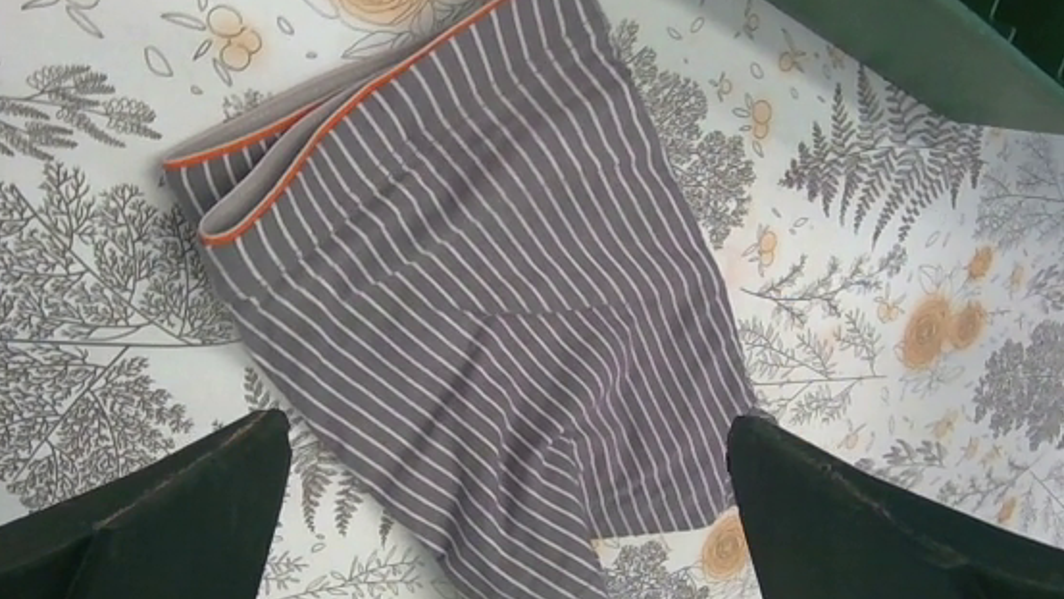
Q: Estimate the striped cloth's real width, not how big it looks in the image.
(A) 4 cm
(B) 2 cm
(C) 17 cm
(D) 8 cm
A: (C) 17 cm
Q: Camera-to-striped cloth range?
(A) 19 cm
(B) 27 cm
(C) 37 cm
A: (B) 27 cm
